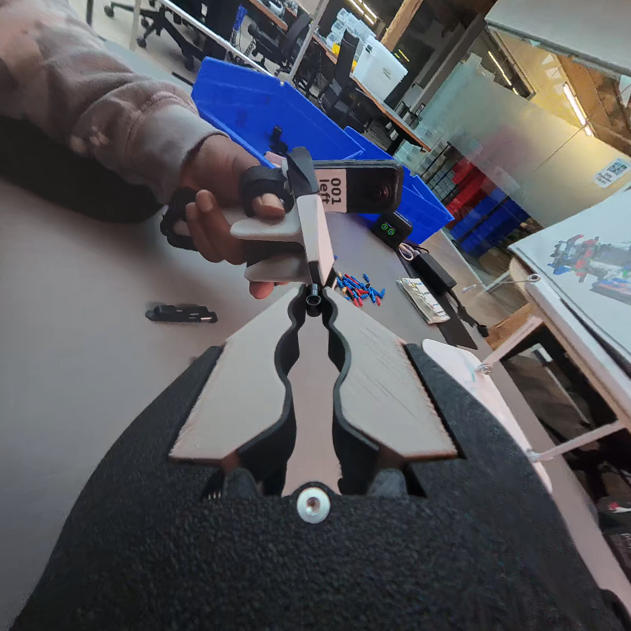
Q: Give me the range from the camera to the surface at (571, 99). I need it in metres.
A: 3.765 metres
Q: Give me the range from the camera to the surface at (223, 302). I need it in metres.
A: 0.279 metres
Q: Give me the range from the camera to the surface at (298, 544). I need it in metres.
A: 0.046 metres
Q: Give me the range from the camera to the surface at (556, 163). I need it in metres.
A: 3.606 metres
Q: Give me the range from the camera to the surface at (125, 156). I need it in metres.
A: 0.235 metres
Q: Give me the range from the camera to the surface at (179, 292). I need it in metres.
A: 0.258 metres
